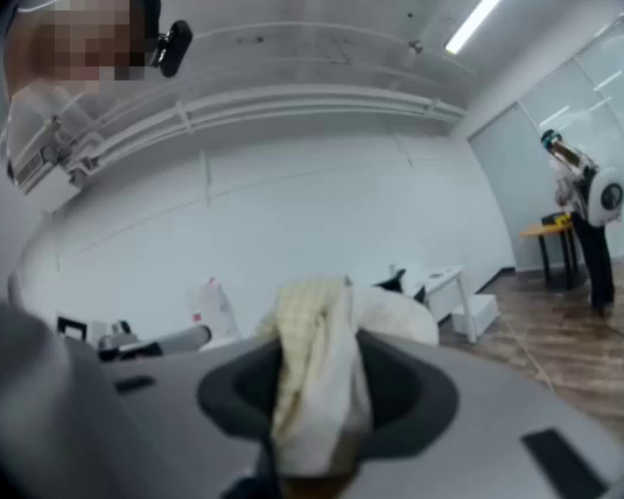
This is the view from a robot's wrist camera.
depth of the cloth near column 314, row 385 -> 3.1 in
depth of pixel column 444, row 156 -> 88.0 in
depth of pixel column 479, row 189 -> 84.0 in
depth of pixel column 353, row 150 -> 76.8 in
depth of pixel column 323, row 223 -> 68.2 in
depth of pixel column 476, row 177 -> 83.1 in
